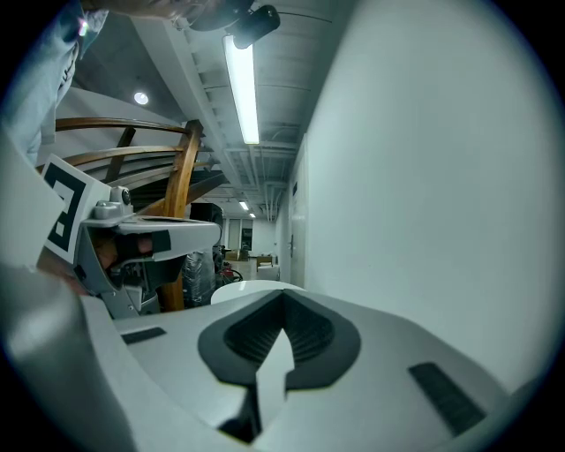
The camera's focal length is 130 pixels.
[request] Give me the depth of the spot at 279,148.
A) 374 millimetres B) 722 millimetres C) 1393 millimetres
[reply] C) 1393 millimetres
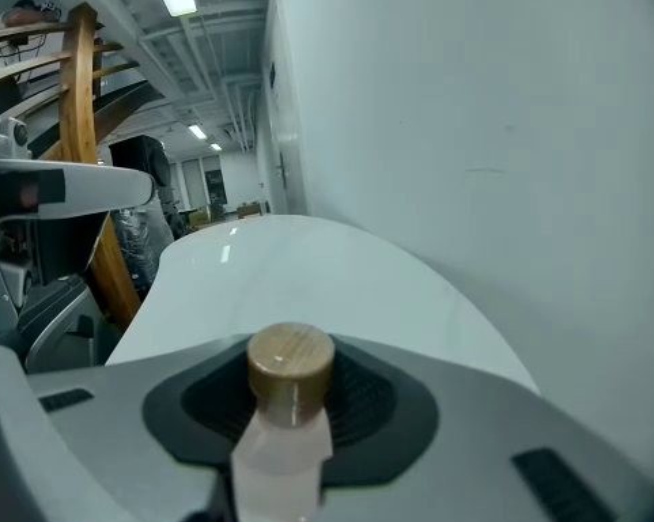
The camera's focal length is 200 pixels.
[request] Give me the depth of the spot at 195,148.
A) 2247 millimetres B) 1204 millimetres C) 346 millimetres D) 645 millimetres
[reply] A) 2247 millimetres
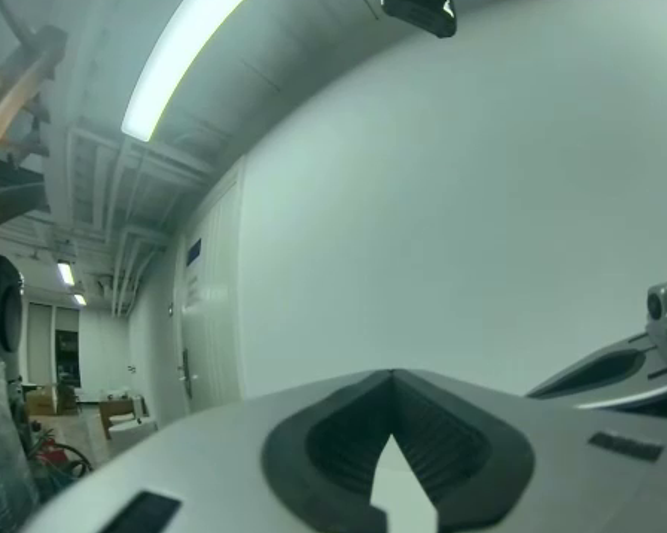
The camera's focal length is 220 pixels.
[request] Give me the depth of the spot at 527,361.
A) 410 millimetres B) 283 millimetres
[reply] B) 283 millimetres
